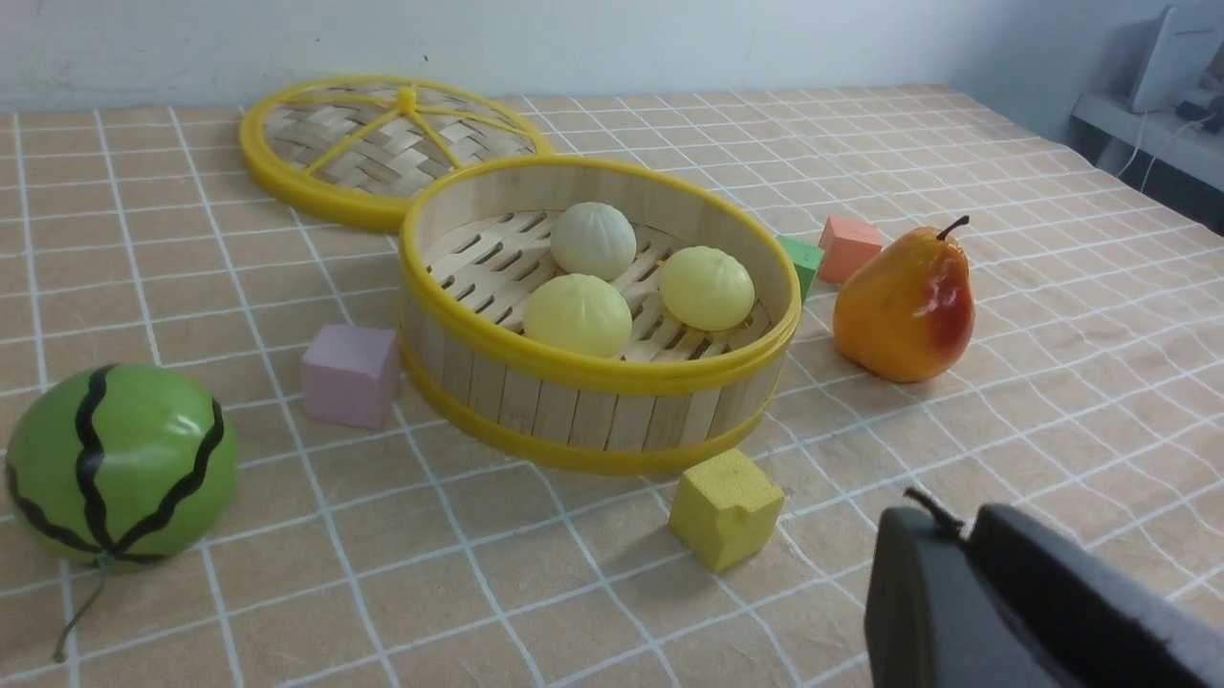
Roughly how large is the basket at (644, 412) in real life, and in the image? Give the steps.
Physical span ≈ 19.0 cm
Edges: (403, 283), (784, 349)
Span in pixels = √((784 - 403)² + (349 - 283)²) = 387 px
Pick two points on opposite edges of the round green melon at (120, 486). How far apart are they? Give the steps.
Physical span ≈ 7.3 cm
Edges: (120, 364), (120, 569)
Span in pixels = 569 - 364 = 205 px
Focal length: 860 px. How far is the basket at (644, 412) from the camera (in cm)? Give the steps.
Depth = focal length · physical span / span in pixels = 860 · 19.0 / 387 = 42.2 cm
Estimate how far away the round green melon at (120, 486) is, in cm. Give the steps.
Depth = focal length · physical span / span in pixels = 860 · 7.3 / 205 = 30.6 cm
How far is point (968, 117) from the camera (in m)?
1.10
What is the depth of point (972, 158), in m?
0.97
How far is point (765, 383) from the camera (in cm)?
44.6
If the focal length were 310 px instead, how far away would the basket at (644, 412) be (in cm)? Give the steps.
Depth = focal length · physical span / span in pixels = 310 · 19.0 / 387 = 15.2 cm
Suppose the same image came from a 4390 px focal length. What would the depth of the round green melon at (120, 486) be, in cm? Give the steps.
Depth = focal length · physical span / span in pixels = 4390 · 7.3 / 205 = 156.3 cm
